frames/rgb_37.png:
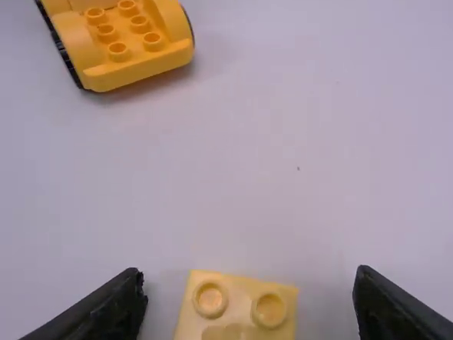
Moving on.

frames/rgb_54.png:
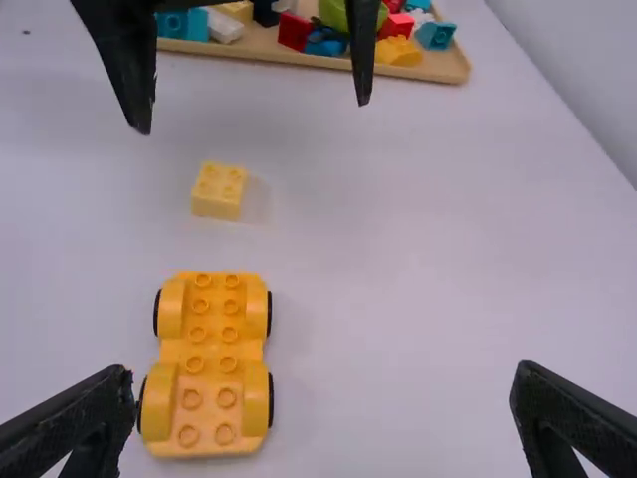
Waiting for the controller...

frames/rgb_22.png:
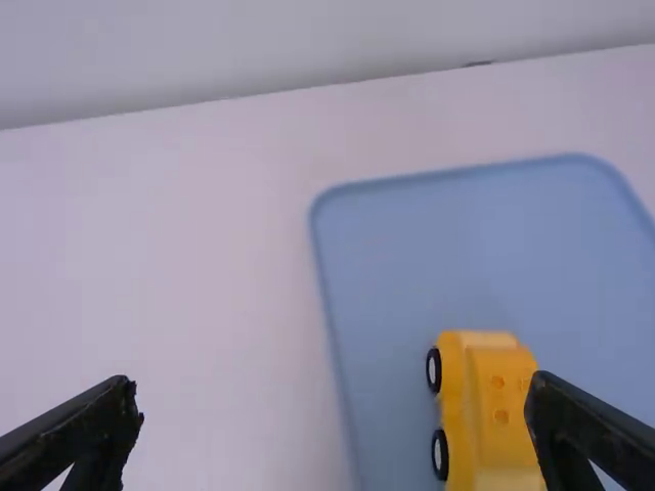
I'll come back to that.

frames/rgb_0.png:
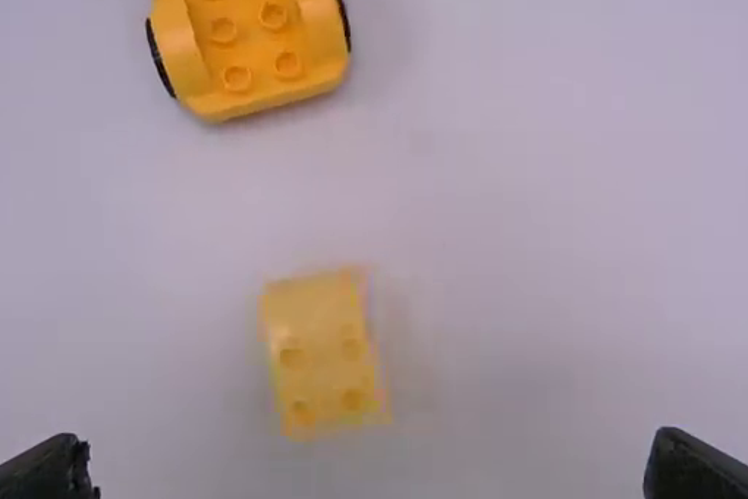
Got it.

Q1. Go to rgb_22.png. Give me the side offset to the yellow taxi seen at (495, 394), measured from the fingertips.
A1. Right by 8.4 centimetres

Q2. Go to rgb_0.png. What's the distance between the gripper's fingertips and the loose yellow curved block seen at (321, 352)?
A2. 7.7 centimetres

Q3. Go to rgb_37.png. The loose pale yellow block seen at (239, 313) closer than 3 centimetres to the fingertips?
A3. Yes

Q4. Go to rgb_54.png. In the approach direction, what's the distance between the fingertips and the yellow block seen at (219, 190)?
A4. 18.4 centimetres

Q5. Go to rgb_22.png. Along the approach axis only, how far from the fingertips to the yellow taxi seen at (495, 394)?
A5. 8.1 centimetres

